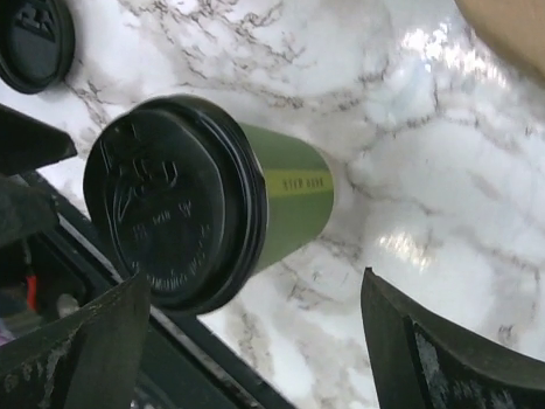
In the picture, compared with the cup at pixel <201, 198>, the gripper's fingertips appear lower.
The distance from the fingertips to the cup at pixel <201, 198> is 4.2cm.
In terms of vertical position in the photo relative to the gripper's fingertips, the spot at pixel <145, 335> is further down.
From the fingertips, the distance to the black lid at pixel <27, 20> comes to 35.6cm.
